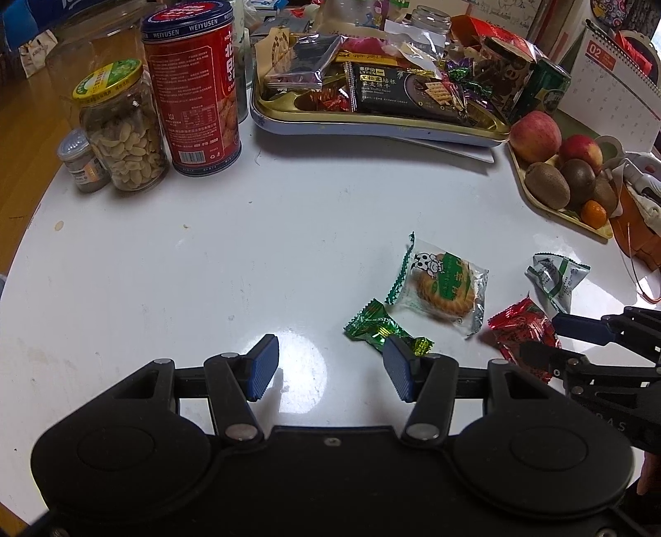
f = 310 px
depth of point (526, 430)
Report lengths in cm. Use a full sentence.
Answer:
The depth at point (526, 430) is 5.2 cm.
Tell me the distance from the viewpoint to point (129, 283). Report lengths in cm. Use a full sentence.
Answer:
The depth of point (129, 283) is 20.9 cm.
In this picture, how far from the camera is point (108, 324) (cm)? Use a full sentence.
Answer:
The depth of point (108, 324) is 19.0 cm.
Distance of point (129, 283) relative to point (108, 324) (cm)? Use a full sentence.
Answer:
The distance of point (108, 324) from point (129, 283) is about 3.9 cm.
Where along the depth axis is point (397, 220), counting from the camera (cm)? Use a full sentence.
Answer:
The depth of point (397, 220) is 27.2 cm.
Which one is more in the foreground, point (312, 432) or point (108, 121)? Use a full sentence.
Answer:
Between point (312, 432) and point (108, 121), the one more in the foreground is point (312, 432).
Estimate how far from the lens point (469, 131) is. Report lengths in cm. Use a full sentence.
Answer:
Seen from the camera, point (469, 131) lies at a depth of 28.4 cm.
